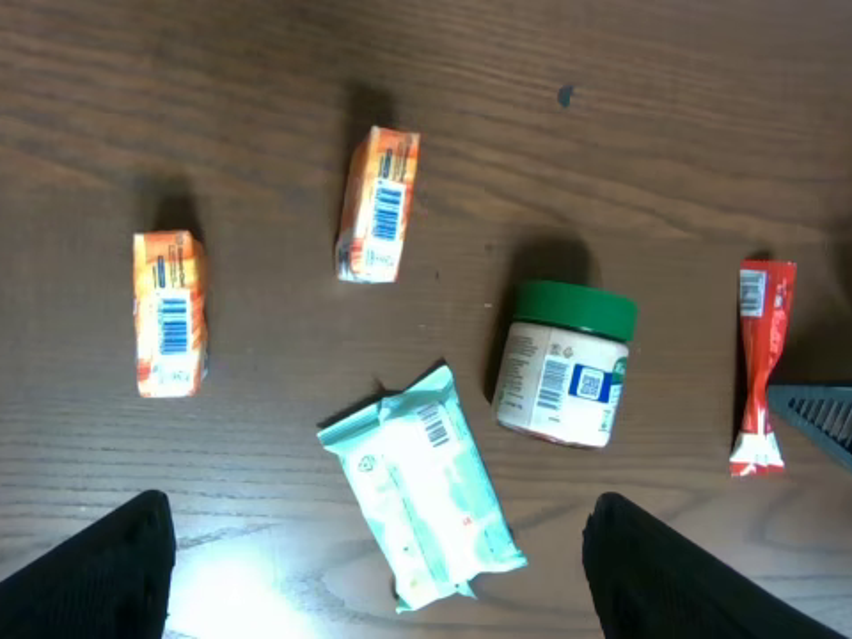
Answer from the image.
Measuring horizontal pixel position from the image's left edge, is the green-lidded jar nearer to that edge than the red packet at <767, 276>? yes
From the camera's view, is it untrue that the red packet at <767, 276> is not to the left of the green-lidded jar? no
